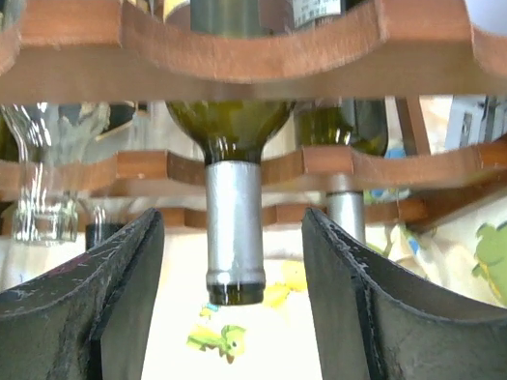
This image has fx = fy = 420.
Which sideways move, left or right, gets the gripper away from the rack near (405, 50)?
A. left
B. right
A.
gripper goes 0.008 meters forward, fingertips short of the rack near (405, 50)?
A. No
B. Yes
B.
